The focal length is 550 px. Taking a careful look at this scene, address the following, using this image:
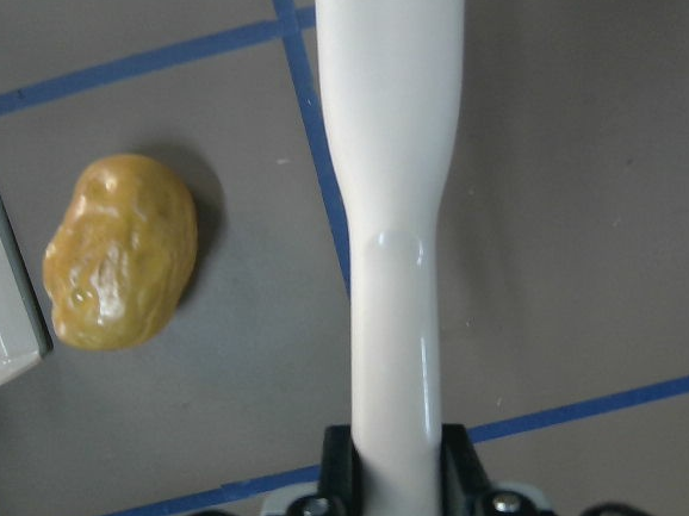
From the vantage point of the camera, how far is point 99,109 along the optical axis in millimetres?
278

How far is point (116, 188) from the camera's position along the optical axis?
0.788 ft

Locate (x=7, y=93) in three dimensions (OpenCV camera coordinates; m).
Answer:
(-0.167, -0.082, 0.277)

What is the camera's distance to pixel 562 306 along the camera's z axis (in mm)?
293

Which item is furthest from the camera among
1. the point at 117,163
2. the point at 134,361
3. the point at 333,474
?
the point at 134,361

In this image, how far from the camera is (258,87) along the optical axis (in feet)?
0.901

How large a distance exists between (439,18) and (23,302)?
26.2 cm

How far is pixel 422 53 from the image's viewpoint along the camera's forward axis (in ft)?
0.483

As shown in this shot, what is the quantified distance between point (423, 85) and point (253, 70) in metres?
0.149

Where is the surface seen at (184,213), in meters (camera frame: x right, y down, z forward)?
(-0.073, -0.020, 0.255)

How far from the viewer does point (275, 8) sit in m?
0.268

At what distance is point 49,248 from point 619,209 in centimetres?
27.4

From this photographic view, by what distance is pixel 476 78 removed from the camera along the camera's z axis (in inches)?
10.72

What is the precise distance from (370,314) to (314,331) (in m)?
0.155

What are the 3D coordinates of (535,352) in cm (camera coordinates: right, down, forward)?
(10.4, 5.1, 29.8)

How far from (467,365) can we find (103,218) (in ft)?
0.643

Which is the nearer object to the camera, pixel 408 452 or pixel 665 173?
pixel 408 452

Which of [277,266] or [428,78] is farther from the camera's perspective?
[277,266]

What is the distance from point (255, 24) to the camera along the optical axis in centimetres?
26.9

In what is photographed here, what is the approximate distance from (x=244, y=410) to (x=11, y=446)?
0.442 feet

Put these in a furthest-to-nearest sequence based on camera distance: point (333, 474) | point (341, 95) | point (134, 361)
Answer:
point (134, 361)
point (341, 95)
point (333, 474)

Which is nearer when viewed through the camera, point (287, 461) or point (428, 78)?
point (428, 78)

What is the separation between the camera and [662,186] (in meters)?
0.281
